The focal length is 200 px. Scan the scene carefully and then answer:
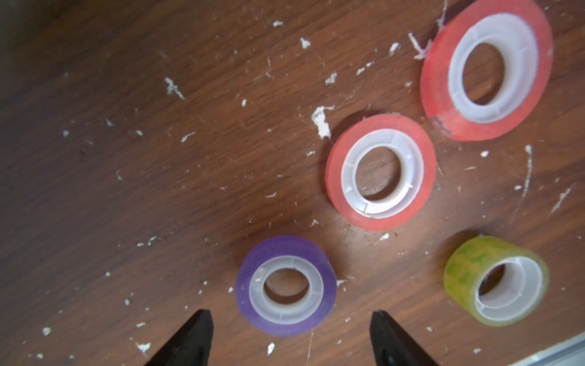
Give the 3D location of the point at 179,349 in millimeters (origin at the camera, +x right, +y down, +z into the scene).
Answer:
(-38, 49, 69)

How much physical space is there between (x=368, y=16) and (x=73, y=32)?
12.4cm

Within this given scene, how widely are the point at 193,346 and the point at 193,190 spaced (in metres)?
0.061

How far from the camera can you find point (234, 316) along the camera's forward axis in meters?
0.119

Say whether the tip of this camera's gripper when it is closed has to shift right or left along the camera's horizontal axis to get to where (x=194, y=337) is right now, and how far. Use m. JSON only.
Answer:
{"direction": "left", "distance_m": 0.037}

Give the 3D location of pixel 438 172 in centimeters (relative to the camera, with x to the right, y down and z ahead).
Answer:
(7.7, -1.1, 10.8)

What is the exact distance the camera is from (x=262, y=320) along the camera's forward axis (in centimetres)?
11.2

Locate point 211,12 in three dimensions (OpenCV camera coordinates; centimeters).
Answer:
(-3.4, -7.1, 8.6)

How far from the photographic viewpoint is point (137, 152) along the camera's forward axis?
0.097 metres

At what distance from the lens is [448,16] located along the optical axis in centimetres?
9.2

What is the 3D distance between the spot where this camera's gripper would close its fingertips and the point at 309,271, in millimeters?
20

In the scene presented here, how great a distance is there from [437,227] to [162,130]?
0.490ft

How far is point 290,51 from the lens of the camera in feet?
0.298

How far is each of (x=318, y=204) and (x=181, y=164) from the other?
0.070 m

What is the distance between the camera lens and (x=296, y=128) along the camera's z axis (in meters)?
0.098

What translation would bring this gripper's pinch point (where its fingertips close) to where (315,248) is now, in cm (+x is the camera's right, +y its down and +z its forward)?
(1.2, -2.4, 1.3)

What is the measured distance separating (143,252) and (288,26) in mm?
124

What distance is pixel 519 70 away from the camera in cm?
9.3

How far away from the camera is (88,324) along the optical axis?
0.115 m

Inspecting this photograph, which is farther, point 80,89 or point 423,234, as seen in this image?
point 423,234

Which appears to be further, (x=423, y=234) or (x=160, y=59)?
(x=423, y=234)

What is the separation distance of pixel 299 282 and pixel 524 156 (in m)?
0.136

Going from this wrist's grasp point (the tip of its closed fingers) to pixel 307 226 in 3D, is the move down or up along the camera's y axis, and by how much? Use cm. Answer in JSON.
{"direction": "up", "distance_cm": 3.4}

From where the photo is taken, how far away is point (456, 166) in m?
0.108
